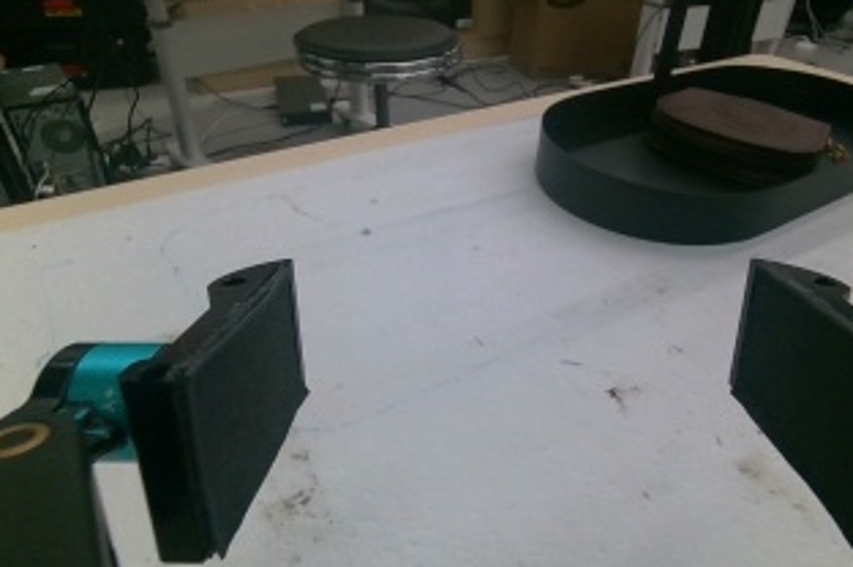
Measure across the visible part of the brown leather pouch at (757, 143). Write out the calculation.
Actual size ≈ 10.3 cm
Endpoints: (655, 112), (816, 162)
Apparent size = √((816 - 655)² + (162 - 112)²) = 169 px
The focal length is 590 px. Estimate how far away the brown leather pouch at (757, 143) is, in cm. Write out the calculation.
Depth = focal length · actual size / apparent size = 590 · 10.3 / 169 = 36.0 cm
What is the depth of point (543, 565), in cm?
17.0
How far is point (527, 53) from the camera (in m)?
2.611
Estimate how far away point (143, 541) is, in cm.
17.1
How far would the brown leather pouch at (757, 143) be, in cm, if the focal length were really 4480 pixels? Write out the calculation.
Depth = focal length · actual size / apparent size = 4480 · 10.3 / 169 = 273.0 cm
